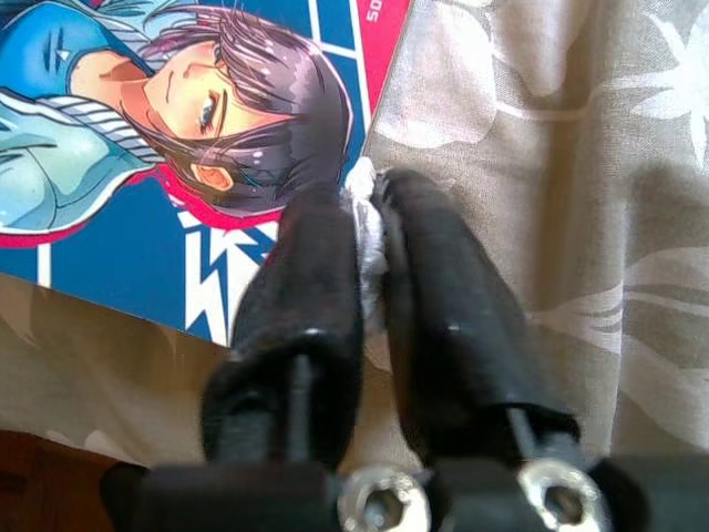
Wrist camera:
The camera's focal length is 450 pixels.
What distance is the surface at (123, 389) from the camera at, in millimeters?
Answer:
136 millimeters.
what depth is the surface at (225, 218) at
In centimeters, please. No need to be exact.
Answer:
11 centimeters.
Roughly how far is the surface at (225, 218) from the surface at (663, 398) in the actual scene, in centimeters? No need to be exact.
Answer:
12 centimeters.
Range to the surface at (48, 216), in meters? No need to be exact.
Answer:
0.11 meters.
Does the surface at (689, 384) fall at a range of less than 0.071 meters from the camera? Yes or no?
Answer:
No.
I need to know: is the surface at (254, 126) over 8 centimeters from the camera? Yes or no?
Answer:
Yes.
